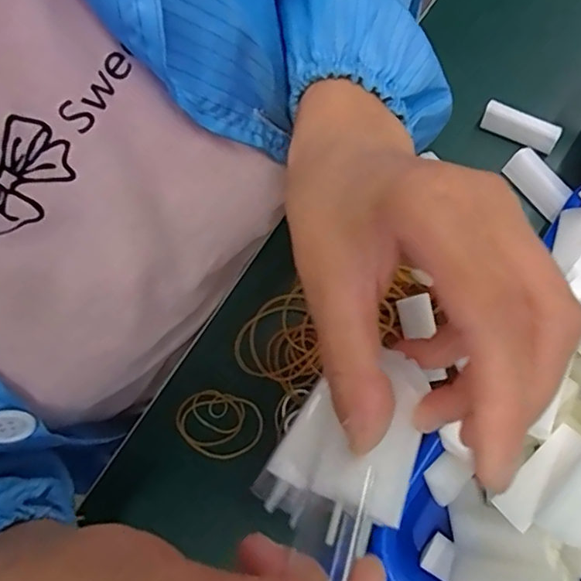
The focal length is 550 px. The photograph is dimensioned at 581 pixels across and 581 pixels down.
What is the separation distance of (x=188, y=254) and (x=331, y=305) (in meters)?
0.095

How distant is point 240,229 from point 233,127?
2.07 inches

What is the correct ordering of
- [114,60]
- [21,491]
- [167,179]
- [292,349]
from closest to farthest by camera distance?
[114,60] → [167,179] → [21,491] → [292,349]

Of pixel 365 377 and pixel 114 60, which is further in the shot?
pixel 114 60

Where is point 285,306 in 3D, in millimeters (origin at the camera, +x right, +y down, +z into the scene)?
(-1, 9, 324)

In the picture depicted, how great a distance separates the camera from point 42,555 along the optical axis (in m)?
0.173

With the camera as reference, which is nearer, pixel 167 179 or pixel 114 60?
pixel 114 60

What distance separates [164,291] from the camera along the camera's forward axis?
0.255 meters

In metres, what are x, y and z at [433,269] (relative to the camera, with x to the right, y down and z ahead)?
(0.038, -0.006, 0.142)

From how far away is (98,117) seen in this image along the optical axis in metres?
0.201

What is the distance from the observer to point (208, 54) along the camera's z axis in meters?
0.206

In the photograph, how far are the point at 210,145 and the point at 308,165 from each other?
4.3 centimetres

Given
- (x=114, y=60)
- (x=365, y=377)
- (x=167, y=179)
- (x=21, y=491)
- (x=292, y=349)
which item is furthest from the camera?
(x=292, y=349)

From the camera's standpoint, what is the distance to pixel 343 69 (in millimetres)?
232

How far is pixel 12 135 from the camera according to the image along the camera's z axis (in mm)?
191

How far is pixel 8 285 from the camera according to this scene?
21.4 centimetres

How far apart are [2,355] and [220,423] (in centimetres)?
12.9

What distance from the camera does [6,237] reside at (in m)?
0.206

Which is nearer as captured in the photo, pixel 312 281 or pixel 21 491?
pixel 312 281

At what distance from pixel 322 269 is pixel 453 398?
0.060 m

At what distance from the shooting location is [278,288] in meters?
0.335

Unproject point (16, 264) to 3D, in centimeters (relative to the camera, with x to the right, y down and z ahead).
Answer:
(-9.5, -0.9, 21.2)

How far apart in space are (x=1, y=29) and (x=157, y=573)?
6.44 inches
